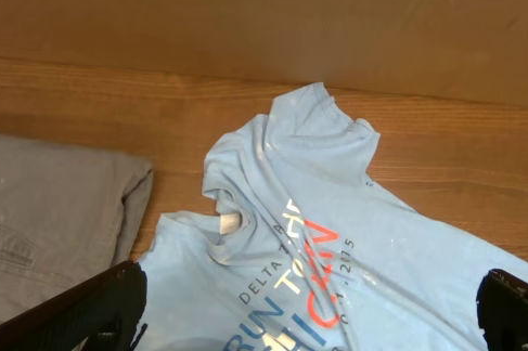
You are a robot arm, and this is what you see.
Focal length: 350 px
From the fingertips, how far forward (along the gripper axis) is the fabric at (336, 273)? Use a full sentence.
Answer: The along-axis distance from the fingertips to the fabric at (336, 273) works out to 30.1 centimetres.
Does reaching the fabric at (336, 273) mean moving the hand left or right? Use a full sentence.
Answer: With the gripper as reference, the fabric at (336, 273) sits to the right.
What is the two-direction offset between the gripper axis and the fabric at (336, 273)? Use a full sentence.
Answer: To line the gripper up with the fabric at (336, 273) in its own frame, it should move 3.0 centimetres right and 29.2 centimetres down.
